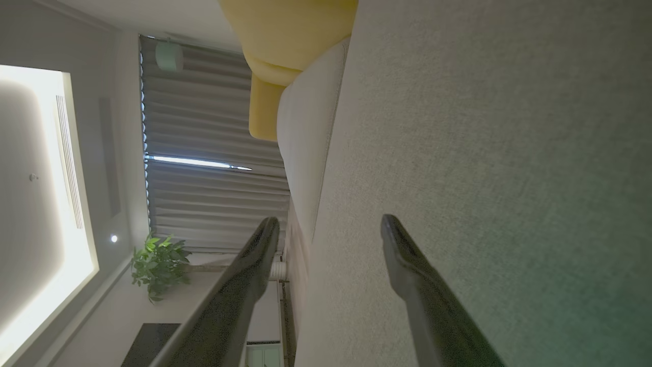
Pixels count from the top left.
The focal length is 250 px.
how far away is the potted plant at (157, 265) from the camera in this shot
(A) 9.8 ft
(B) 20.9 ft
Answer: A
depth of the point at (491, 54)
Give it in feet.
Answer: 0.4 ft
Could you estimate how much farther the point at (117, 231) is from the camera than the point at (494, 179)?
(A) 23.0 ft
(B) 10.7 ft
Answer: B
What's the distance between the potted plant at (157, 265) and the point at (503, 101)?
(A) 12.0 ft
(B) 26.6 ft
(C) 17.9 ft
Answer: A
So is the point at (179, 171) further from the camera than 20 ft, would you say?
(A) No
(B) Yes
Answer: A
How far back from the lens is the point at (592, 134)?
(A) 0.2 ft
(B) 0.5 ft
(C) 0.3 ft
Answer: C
Determine whether the point at (503, 101) is positioned farther from the camera than the point at (130, 173).
(A) No
(B) Yes
Answer: A
